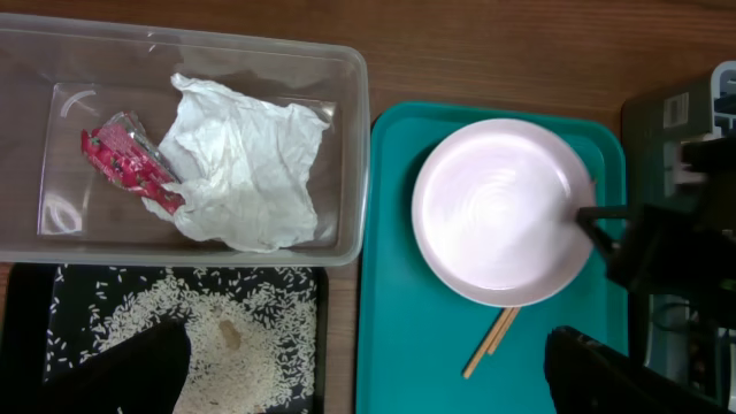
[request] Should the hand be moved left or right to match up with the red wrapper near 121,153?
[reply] From what I can see, left.
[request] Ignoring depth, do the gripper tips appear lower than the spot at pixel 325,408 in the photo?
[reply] No.
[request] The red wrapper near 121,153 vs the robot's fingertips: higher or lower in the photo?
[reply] The red wrapper near 121,153 is higher in the photo.
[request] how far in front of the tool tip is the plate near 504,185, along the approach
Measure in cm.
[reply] Something like 31.0 centimeters.
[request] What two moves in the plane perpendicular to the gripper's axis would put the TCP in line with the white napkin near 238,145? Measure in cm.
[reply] The gripper should go 13.2 centimeters to the left and 3.6 centimeters down.
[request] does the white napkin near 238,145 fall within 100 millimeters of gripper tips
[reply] No
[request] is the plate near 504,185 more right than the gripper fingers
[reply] Yes
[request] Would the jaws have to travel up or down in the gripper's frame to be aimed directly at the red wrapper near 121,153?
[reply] For pointing at the red wrapper near 121,153, the required vertical shift in the gripper's frame is down.
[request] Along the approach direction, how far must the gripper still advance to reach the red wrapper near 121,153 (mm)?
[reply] Approximately 259 millimeters.
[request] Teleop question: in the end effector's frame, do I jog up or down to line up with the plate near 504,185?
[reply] In the end effector's frame, pointing straight at the plate near 504,185 requires the gripper to move down.
